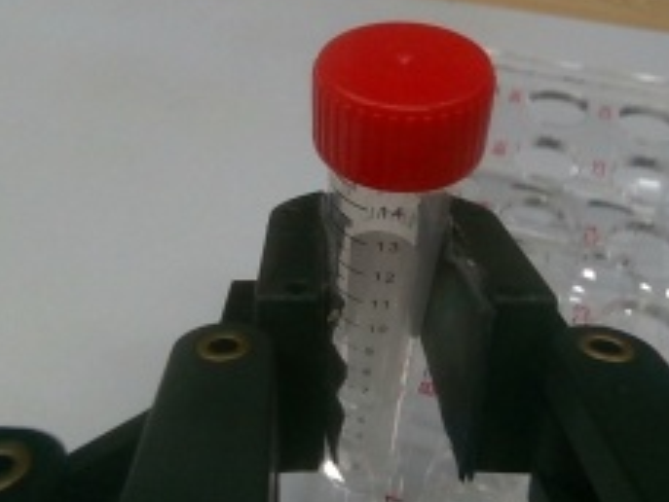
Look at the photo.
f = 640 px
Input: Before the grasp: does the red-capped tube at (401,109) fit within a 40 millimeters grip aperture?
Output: yes
